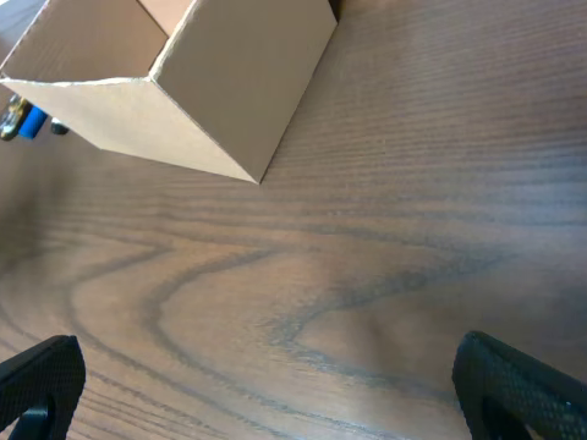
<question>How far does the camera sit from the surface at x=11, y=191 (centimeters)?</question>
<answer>roughly 39.9 centimeters</answer>
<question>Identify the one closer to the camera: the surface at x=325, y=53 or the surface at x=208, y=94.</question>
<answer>the surface at x=208, y=94</answer>
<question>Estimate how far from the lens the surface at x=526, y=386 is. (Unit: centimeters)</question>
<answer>roughly 7.3 centimeters</answer>
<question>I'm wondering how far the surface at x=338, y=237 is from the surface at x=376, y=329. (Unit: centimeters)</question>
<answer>roughly 5.2 centimeters</answer>
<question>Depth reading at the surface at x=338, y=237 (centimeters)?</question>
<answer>roughly 21.3 centimeters</answer>
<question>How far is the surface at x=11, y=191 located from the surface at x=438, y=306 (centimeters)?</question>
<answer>roughly 43.1 centimeters</answer>
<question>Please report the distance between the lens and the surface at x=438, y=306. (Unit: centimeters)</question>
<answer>roughly 17.8 centimeters</answer>
